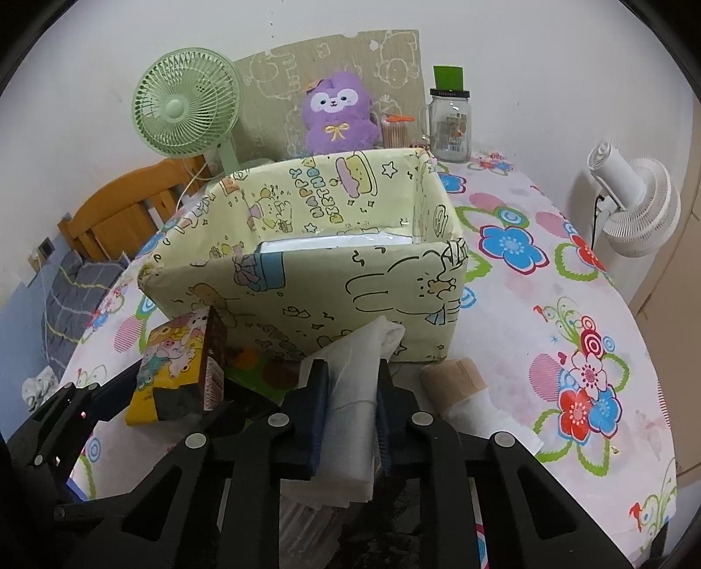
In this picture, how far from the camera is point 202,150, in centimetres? roughly 37.9 centimetres
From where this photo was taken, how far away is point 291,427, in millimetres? roughly 72 millimetres
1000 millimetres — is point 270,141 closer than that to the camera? yes
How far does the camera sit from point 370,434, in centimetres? roughly 9.0 centimetres
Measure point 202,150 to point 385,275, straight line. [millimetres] roughly 462 millimetres
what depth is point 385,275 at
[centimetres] roughly 11.5 centimetres
